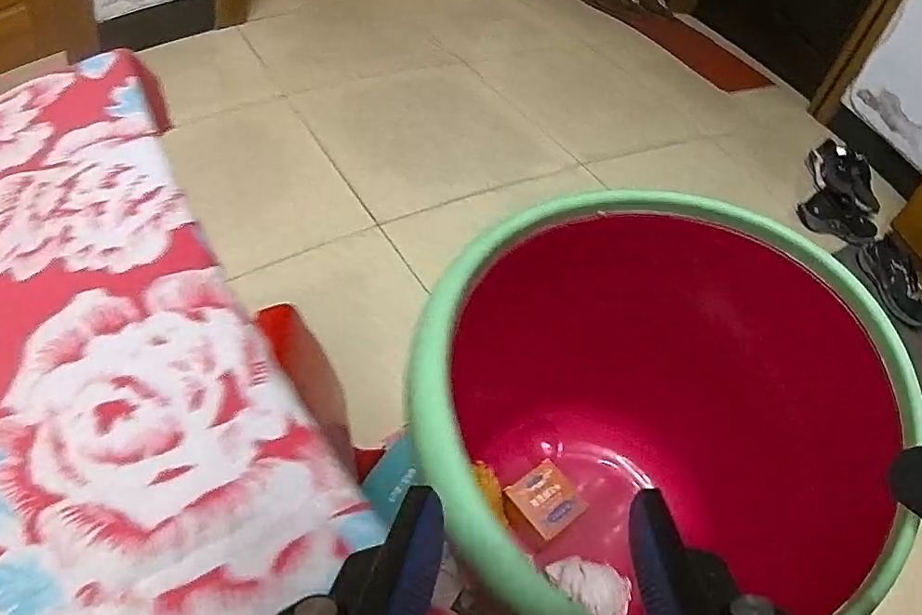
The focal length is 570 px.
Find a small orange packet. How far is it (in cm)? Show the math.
Pixel: (546, 498)
Endpoints: (525, 474), (568, 525)
Size in the image = √((568 − 525)² + (525 − 474)²) = 67 px
Actual size ≈ 4.8 cm
Distance from the camera = focal length × actual size ÷ size in the image = 570 × 4.8 ÷ 67 = 40.8 cm
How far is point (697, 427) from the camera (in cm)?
41.2
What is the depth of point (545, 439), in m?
0.463
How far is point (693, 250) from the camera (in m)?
0.315
